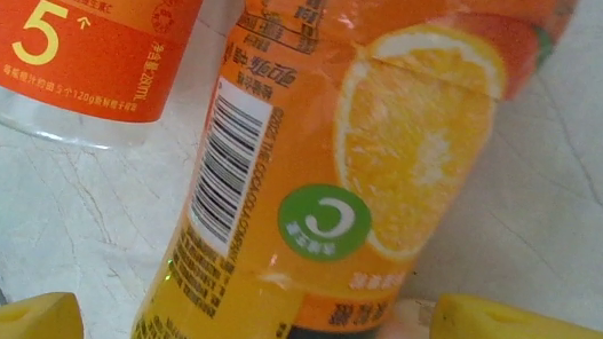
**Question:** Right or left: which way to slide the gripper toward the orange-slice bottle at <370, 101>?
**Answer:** Right

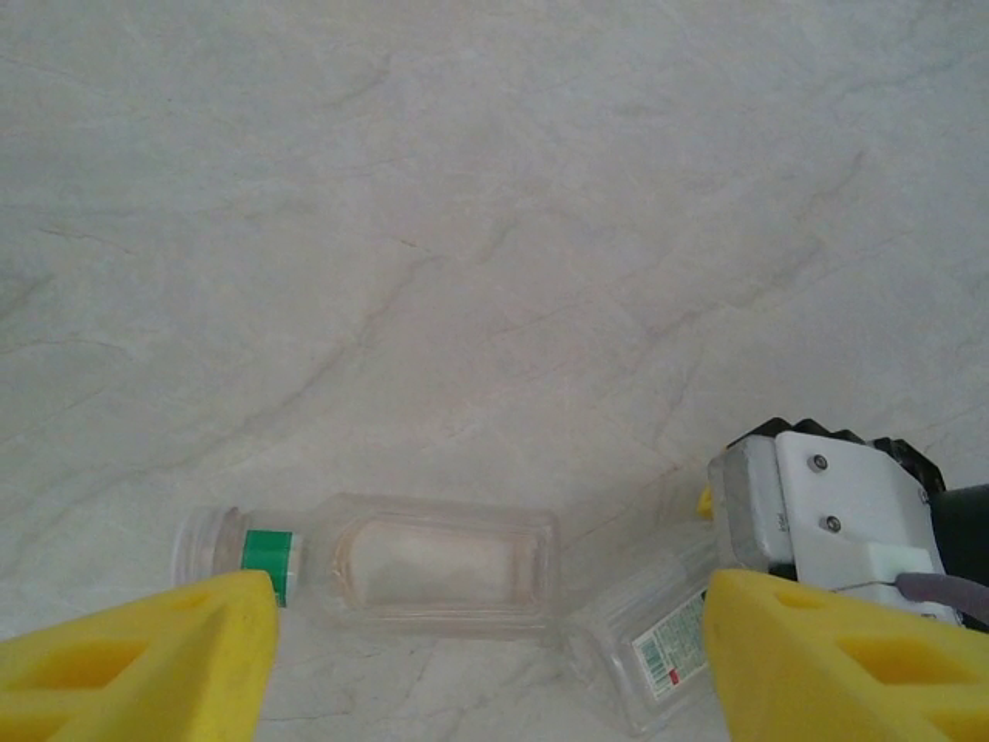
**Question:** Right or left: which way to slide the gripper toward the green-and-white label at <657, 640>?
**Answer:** Right

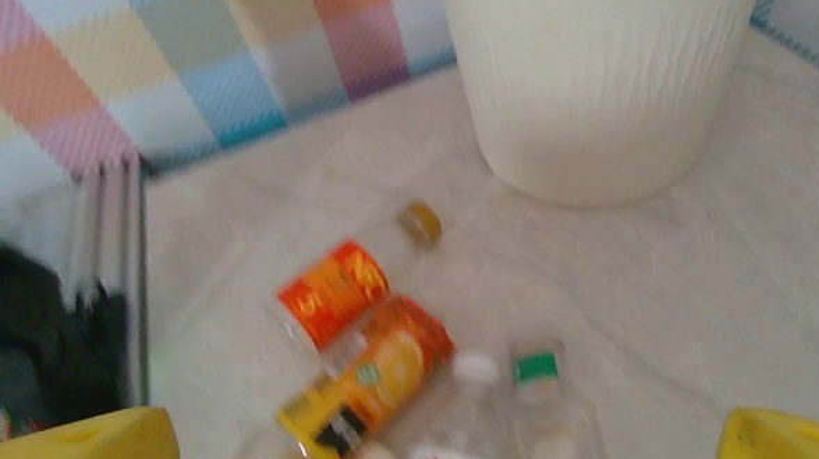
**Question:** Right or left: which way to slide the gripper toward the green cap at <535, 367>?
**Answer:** Right

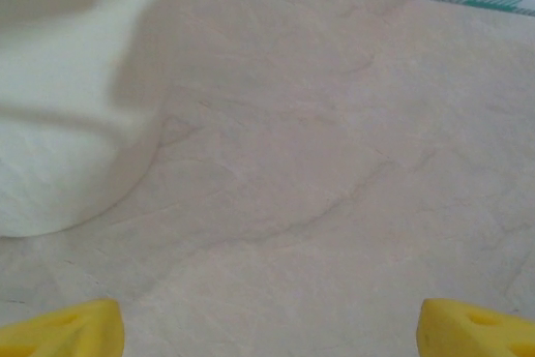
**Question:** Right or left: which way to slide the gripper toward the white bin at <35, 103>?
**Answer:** Left

